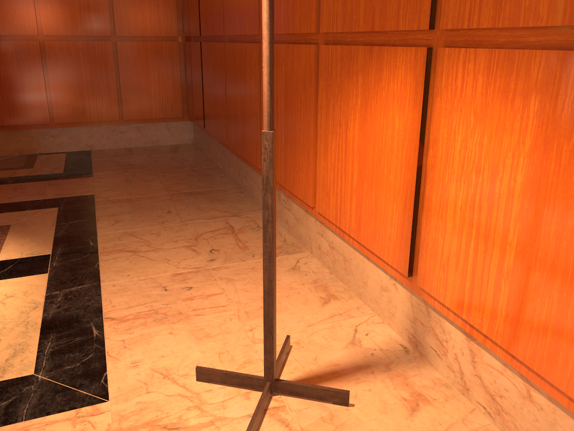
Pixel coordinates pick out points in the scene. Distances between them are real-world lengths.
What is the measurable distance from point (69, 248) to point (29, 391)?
46.5 inches

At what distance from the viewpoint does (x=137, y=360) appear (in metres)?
1.72

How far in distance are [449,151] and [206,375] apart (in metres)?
1.03

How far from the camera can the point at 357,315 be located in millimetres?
2011

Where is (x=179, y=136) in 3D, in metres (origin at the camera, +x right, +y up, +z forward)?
(-1.15, 0.63, 5.27)

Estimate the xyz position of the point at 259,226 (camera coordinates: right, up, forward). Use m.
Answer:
(-0.16, -0.18, 2.97)

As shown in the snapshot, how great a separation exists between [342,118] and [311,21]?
0.50 meters

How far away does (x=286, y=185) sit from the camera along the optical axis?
106 inches

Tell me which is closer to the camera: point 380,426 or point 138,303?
point 380,426

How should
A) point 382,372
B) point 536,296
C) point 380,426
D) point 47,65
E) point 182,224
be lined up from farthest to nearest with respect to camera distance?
point 47,65 → point 182,224 → point 382,372 → point 380,426 → point 536,296

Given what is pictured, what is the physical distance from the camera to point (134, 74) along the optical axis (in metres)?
4.90

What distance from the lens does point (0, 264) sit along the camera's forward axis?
2.45 metres

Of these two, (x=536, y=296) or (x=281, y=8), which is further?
(x=281, y=8)

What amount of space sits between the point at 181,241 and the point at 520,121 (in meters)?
1.98

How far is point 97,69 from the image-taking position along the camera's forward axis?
476 cm

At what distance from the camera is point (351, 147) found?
77.5 inches

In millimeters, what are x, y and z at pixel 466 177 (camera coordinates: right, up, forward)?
(495, 51, 1368)

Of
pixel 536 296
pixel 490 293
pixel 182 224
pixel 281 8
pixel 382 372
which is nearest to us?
pixel 536 296

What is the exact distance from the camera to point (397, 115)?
165cm

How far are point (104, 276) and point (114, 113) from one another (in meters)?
2.98

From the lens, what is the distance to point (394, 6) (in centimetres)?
160

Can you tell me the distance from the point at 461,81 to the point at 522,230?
1.41 ft

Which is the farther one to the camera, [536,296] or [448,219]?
[448,219]
